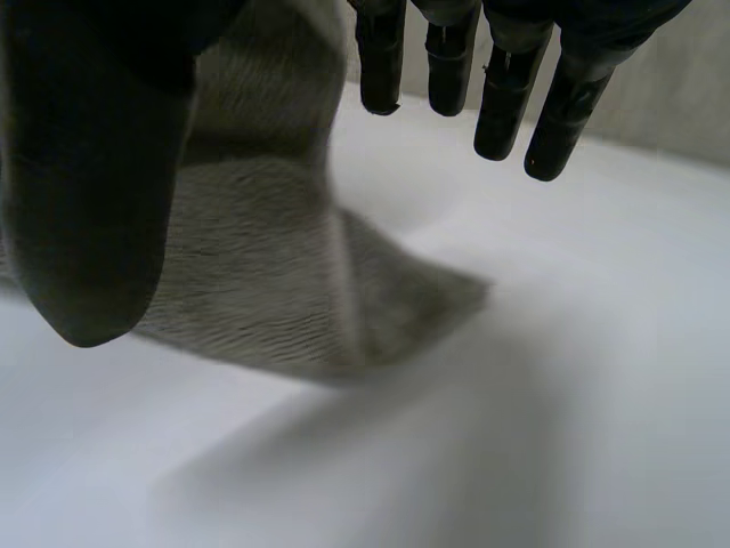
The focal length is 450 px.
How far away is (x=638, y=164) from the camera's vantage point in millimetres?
521

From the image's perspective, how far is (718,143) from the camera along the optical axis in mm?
512

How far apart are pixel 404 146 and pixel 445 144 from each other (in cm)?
5.5

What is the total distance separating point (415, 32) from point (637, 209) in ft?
1.559

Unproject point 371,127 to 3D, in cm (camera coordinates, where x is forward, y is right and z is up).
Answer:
(61.2, 1.4, 19.5)

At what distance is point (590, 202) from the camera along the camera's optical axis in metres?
0.438

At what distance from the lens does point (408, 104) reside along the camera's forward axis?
28.01 inches

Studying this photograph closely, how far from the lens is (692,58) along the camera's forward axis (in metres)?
0.502

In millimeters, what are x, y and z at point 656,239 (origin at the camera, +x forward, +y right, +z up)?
(382, 253, 27)

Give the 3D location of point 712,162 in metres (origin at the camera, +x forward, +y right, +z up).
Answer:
(0.521, 0.411, 0.126)

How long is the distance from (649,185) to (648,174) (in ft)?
0.104

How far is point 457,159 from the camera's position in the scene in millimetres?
520

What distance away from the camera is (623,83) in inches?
21.87

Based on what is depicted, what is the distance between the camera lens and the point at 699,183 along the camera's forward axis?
48.4cm

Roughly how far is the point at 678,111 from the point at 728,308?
33.3cm

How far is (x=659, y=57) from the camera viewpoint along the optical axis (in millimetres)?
522
